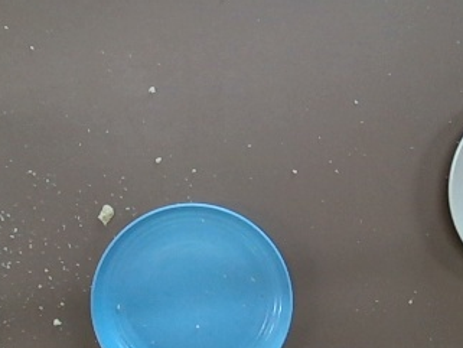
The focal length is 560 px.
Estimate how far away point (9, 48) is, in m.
0.545
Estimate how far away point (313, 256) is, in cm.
57.0
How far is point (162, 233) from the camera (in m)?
0.552
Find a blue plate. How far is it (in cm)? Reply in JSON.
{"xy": [192, 299], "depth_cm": 56.4}
